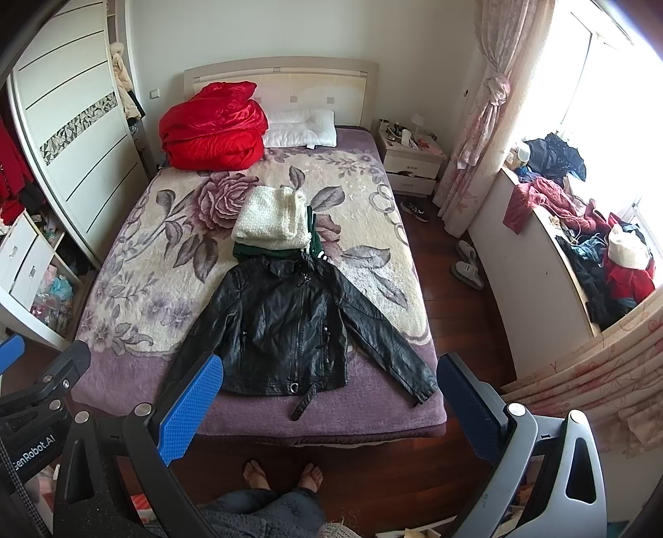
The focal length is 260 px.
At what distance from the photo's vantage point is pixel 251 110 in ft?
5.212

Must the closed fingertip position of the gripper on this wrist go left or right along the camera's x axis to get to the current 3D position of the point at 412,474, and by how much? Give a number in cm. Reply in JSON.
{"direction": "right", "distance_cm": 52.0}

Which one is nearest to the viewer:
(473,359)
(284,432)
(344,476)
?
(284,432)

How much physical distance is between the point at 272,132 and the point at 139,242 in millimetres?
1413

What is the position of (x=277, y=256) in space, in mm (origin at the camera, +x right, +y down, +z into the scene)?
(-247, -135, 1216)

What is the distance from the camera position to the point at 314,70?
1.683 m

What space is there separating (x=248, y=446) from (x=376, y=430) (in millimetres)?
875

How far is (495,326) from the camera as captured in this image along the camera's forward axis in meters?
1.807

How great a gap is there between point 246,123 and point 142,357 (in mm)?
1692

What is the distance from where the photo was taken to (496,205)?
176.9cm

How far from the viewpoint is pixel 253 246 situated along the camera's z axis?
1.205 m

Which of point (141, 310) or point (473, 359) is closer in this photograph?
point (141, 310)

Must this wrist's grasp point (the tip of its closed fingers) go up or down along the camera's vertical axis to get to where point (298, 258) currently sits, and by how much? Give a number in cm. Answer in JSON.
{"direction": "up", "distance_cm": 16.1}

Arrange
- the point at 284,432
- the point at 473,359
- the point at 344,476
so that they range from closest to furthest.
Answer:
the point at 284,432 < the point at 344,476 < the point at 473,359

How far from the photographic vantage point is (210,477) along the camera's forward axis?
3.556 feet

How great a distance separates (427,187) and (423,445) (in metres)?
2.392

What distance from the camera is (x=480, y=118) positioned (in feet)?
4.590

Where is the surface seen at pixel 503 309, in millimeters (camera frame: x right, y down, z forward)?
(1443, 208, 1742)

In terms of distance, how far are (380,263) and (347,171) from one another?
0.860 meters

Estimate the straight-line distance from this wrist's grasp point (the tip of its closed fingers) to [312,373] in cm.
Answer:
89.8

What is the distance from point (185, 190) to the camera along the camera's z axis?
1559 millimetres

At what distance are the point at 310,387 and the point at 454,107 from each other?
290.7 centimetres

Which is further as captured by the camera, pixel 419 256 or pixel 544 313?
pixel 419 256

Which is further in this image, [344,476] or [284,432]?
[344,476]

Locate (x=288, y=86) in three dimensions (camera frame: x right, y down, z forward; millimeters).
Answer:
(-374, -1819, 1805)

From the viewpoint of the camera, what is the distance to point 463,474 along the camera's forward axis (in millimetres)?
1162

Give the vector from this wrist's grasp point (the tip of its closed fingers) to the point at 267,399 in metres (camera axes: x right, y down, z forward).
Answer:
(-0.236, 0.410, 0.763)
